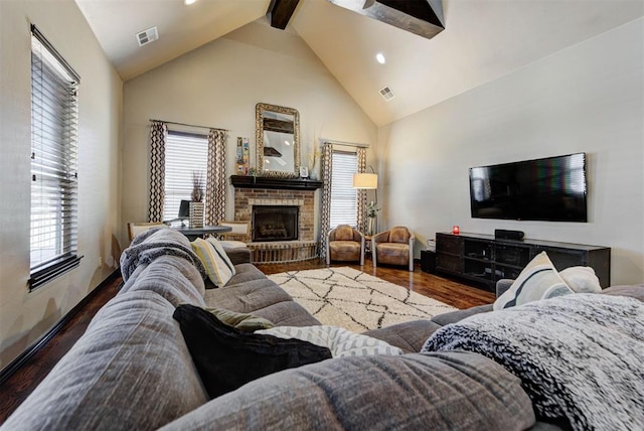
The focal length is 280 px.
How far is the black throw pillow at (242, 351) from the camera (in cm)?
62.4
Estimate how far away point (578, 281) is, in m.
1.23
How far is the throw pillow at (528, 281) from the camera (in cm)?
130.4
